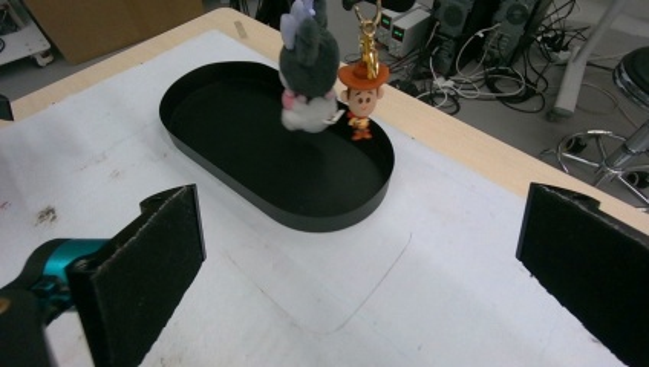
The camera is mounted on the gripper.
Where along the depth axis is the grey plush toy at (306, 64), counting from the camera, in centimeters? 27.9 cm
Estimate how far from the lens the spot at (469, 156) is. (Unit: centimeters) 39.9 cm
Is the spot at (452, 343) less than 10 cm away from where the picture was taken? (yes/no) No
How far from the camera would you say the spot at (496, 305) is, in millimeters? 278 mm
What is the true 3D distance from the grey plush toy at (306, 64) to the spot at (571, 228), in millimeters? 243 mm
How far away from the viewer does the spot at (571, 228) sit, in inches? 2.9 in
